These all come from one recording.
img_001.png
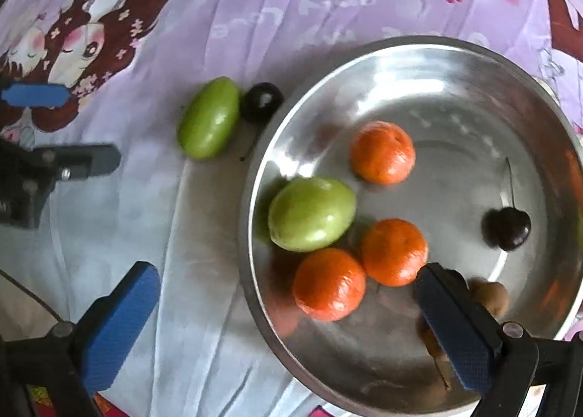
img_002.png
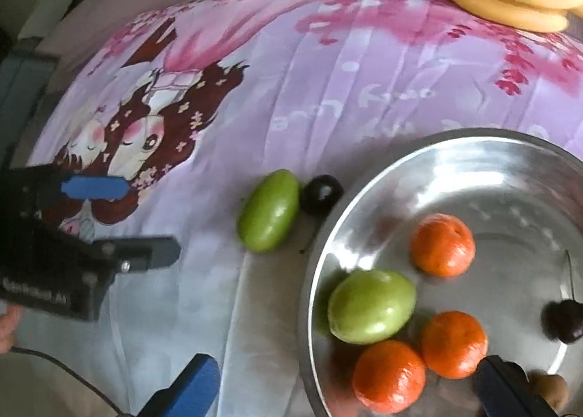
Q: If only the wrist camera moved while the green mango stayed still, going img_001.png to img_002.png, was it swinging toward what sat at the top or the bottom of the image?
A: the top
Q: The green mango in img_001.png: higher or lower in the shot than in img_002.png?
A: higher
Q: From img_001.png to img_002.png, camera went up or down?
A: up
